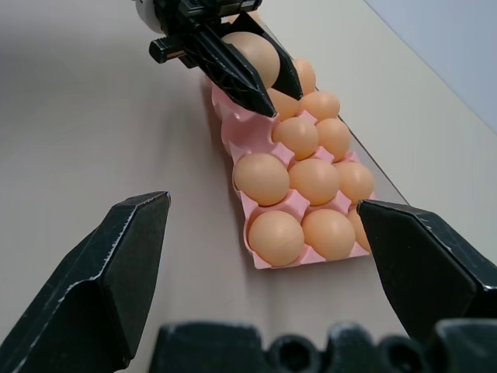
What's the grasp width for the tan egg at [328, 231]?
Probably around 4 cm.
